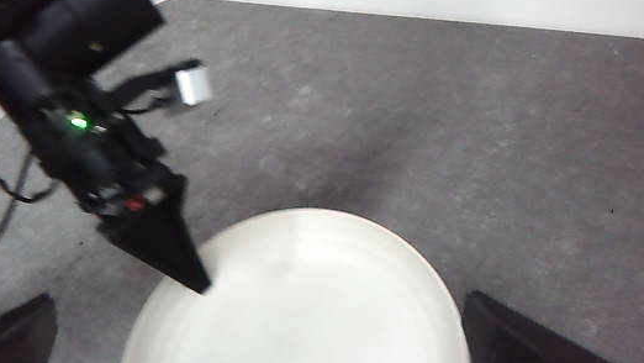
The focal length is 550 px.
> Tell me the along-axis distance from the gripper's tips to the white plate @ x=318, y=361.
16.1 cm
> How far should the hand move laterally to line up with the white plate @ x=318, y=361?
right 3.4 cm
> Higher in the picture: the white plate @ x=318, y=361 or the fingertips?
the fingertips
